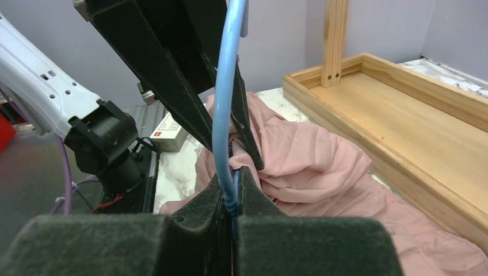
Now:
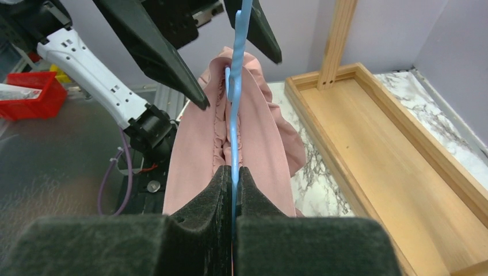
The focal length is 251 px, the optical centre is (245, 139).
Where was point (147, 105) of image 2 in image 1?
[100, 101]
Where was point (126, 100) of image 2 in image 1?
[67, 92]
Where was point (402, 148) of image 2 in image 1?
[455, 128]
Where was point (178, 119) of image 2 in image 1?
[152, 135]
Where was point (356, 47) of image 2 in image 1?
[356, 39]
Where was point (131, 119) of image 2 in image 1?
[73, 119]
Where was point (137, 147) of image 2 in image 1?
[85, 163]
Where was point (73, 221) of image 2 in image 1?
on the gripper
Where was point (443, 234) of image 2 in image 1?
out of view
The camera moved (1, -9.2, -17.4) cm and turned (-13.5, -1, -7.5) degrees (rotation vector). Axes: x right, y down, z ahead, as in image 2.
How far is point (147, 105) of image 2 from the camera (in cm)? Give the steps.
Match in image 1: (100, 101)
Lens distortion: small
With the camera's turn undone = (100, 101) rotated by (13.5, 1, 7.5) degrees = (106, 18)
Parallax in y = 18 - 105 = -87 px
Pixels from centre = 18 - 139 = -121 px
Depth = (focal length * move down - pixels from centre * move ahead) / parallax = (251 * (-9.2) - (-121) * (-17.4)) / (-87) = (-2309.2 - 2105.4) / (-87) = -4414.6 / (-87) = 50.7 cm
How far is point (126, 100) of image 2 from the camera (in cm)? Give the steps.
Match in image 1: (67, 92)
Lens distortion: small
With the camera's turn undone = (67, 92) rotated by (13.5, 1, 7.5) degrees = (70, 3)
Parallax in y = 3 - 100 = -97 px
Pixels from centre = 3 - 139 = -136 px
Depth = (focal length * move down - pixels from centre * move ahead) / parallax = (251 * (-9.2) - (-136) * (-17.4)) / (-97) = (-2309.2 - 2366.4) / (-97) = -4675.6 / (-97) = 48.2 cm
